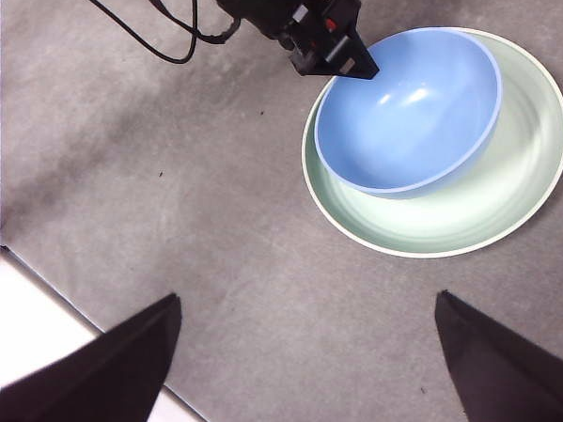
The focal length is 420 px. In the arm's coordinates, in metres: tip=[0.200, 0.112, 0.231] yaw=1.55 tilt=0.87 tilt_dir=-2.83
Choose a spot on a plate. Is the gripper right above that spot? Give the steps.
Plate: at (526, 168)
Going straight down, the gripper lands at: (412, 366)
Gap right in the picture: about 0.097 m
Gap up in the picture: about 0.135 m
Picture right, in the arm's axes = (cos(yaw), sin(yaw)) = (cos(1.55), sin(1.55)) = (0.021, 1.000)
Picture up, in the arm's axes = (-sin(yaw), cos(yaw)) = (-1.000, 0.021)
Move = gap right * picture right + gap up * picture up = 0.097 * (0.021, 1.000) + 0.135 * (-1.000, 0.021) = (-0.133, 0.100) m
Goal = tip + move = (0.200, 0.112) + (-0.133, 0.100) = (0.067, 0.212) m
Distance to move = sqrt((-0.133)^2 + 0.100^2) = 0.166 m
Lined up (within 0.02 m)? 0.166 >= 0.02, so no
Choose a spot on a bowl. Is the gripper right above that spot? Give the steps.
Bowl: at (409, 112)
Going straight down, the gripper lands at: (412, 366)
Gap right in the picture: about 0.019 m
Gap up in the picture: about 0.201 m
Picture right, in the arm's axes = (cos(yaw), sin(yaw)) = (cos(1.55), sin(1.55)) = (0.021, 1.000)
Picture up, in the arm's axes = (-sin(yaw), cos(yaw)) = (-1.000, 0.021)
Move = gap right * picture right + gap up * picture up = 0.019 * (0.021, 1.000) + 0.201 * (-1.000, 0.021) = (-0.201, 0.023) m
Goal = tip + move = (0.200, 0.112) + (-0.201, 0.023) = (-0.001, 0.135) m
Distance to move = sqrt((-0.201)^2 + 0.023^2) = 0.202 m
Lined up (within 0.02 m)? 0.202 >= 0.02, so no
